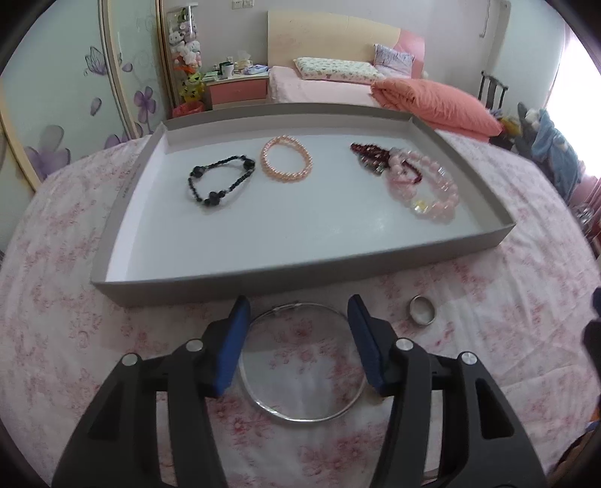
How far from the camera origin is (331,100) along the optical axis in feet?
3.495

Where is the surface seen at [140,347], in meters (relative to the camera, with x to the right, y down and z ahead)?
(-0.096, 0.061, 0.104)

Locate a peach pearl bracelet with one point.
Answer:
(287, 160)

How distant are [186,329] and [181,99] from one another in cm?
208.6

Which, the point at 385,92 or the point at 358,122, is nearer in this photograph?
the point at 358,122

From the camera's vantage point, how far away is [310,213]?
169 mm

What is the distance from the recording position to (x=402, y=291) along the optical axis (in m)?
0.136

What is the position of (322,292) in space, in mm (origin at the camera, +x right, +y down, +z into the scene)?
(13, 28, 134)

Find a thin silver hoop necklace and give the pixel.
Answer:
(300, 417)

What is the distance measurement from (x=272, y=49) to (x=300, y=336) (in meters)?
2.033

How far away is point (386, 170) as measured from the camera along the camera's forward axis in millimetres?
210

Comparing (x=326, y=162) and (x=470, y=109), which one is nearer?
(x=326, y=162)

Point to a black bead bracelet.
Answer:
[220, 180]

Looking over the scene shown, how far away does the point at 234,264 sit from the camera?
141 millimetres

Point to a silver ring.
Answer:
(422, 309)

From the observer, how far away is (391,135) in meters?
0.257

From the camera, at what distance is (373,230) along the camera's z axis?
0.536 ft

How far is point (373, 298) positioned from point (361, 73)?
1740mm

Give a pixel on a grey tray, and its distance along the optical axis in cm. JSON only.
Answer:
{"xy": [124, 195], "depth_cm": 13.7}

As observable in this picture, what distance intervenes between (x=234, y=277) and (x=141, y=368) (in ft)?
0.192

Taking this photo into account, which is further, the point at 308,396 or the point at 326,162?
the point at 326,162

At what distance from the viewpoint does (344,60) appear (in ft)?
4.686
